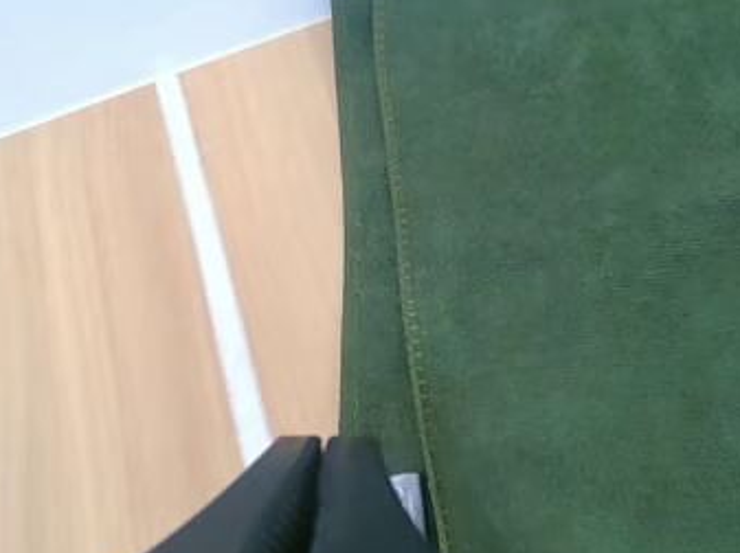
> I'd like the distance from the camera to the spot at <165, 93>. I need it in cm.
43
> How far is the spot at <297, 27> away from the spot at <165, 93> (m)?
0.07
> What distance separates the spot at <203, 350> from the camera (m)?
0.36
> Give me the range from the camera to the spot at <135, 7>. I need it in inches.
16
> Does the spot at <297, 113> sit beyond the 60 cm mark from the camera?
No.
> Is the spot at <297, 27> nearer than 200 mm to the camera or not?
No.
